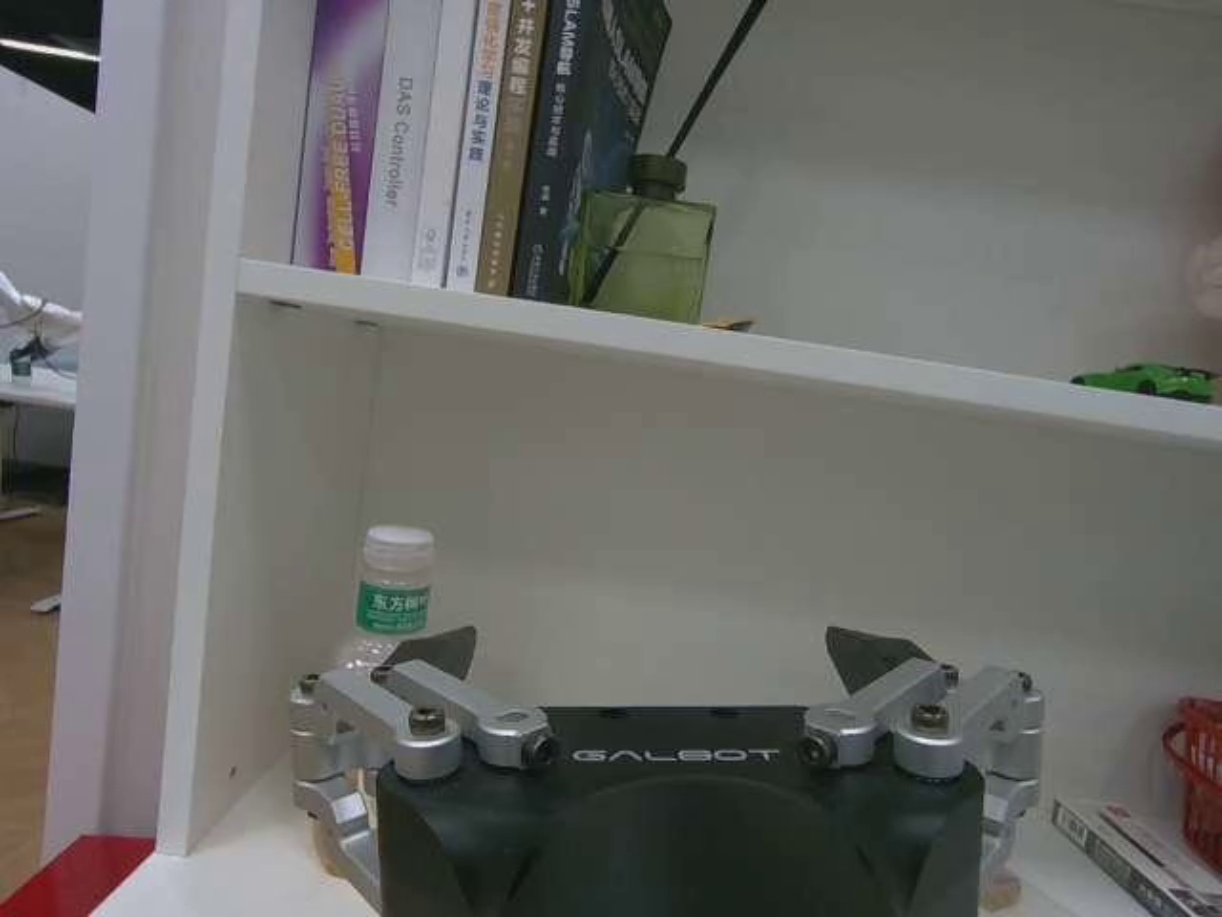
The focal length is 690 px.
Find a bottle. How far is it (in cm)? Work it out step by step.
Position in the image: (396, 554)
Edges: (358, 592), (428, 608)
Size in pixels = √((428 − 358)² + (608 − 592)²) = 72 px
Physical size ≈ 4.0 cm
Distance = focal length × physical size ÷ size in pixels = 690 × 4.0 ÷ 72 = 38.3 cm
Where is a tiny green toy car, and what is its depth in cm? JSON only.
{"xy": [1180, 383], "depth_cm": 37.5}
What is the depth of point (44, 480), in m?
3.438
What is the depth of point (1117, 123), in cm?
52.9
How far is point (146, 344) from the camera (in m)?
0.569
